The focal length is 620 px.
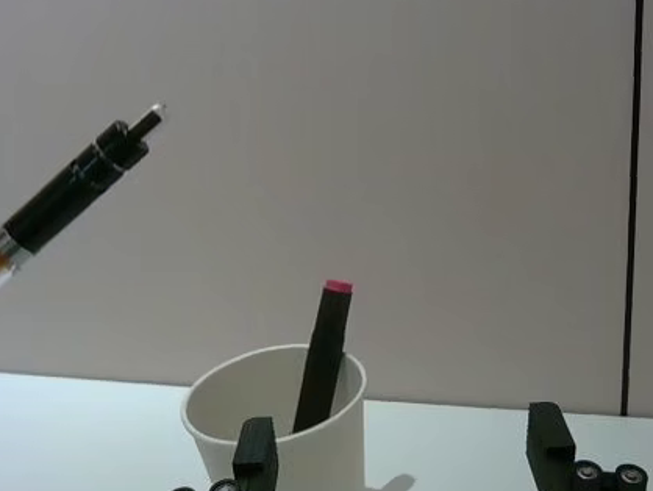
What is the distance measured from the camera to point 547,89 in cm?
36.1

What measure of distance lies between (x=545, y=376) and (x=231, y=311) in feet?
0.809

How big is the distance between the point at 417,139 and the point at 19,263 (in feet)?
0.892

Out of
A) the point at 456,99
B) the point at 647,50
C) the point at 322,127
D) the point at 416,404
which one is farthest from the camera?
the point at 416,404

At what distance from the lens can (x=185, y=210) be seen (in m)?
0.483

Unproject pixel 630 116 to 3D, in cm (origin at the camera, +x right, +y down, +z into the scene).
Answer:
(18.0, -7.7, 34.9)

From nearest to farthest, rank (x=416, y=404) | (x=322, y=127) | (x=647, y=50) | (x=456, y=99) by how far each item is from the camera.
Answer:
(x=647, y=50), (x=456, y=99), (x=322, y=127), (x=416, y=404)

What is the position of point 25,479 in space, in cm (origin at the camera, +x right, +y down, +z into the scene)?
(-21.2, 16.6, 45.4)

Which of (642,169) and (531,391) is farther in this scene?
(531,391)

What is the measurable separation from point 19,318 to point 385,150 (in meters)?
0.382

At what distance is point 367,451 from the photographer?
42.7cm

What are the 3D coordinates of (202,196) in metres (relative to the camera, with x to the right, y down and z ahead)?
(-0.092, -0.037, 0.473)

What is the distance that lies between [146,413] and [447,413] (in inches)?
9.53

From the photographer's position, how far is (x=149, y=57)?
448 mm

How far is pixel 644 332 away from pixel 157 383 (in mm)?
399

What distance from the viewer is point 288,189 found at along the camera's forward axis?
1.465ft

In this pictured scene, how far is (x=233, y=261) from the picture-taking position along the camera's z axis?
0.485 m

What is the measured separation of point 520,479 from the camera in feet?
1.229

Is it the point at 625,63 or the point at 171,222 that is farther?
the point at 171,222

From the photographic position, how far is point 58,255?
542mm

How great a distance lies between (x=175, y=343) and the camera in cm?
53.2

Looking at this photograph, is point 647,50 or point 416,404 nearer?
point 647,50

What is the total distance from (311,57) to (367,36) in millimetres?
41
